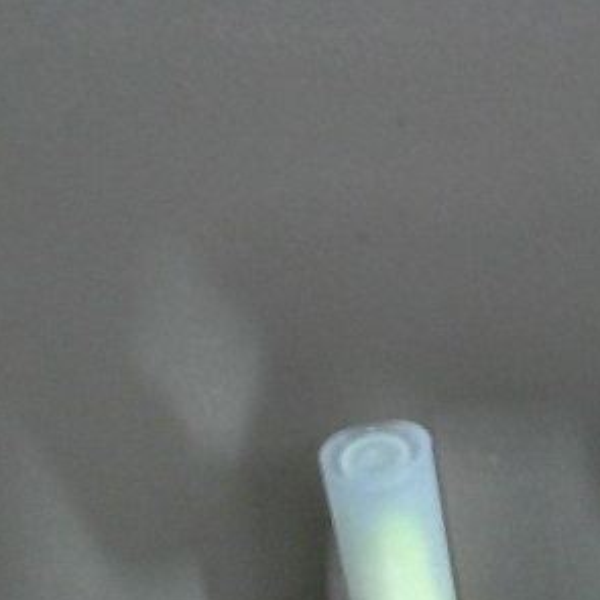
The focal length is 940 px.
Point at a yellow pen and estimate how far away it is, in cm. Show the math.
Position in the image: (393, 590)
Endpoints: (345, 580), (453, 561)
Size in pixels = √((453 − 345)² + (580 − 561)²) = 110 px
Actual size ≈ 1.6 cm
Distance = focal length × actual size ÷ size in pixels = 940 × 1.6 ÷ 110 = 13.7 cm
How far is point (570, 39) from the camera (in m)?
0.12
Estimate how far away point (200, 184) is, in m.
0.12
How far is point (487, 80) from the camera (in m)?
0.12
